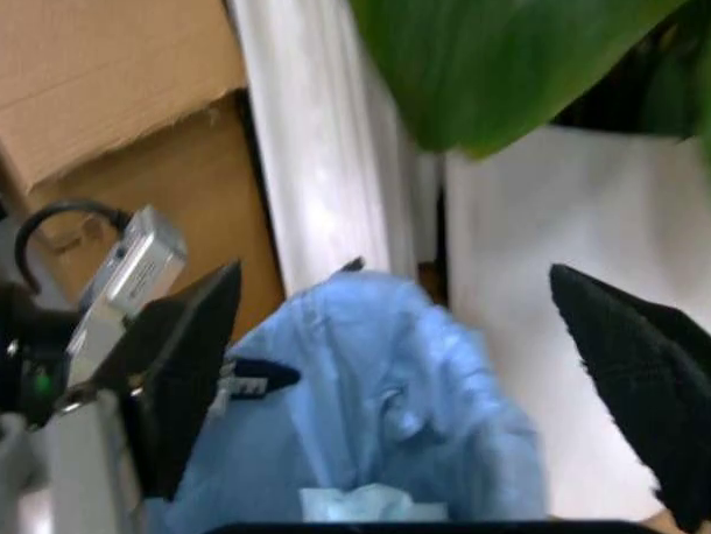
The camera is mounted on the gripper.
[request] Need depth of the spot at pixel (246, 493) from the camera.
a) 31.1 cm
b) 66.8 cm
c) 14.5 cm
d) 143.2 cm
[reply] a)
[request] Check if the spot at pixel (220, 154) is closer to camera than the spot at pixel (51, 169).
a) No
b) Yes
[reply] a)
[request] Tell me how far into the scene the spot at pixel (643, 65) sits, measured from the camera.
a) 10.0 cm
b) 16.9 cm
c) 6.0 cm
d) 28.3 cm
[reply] d)
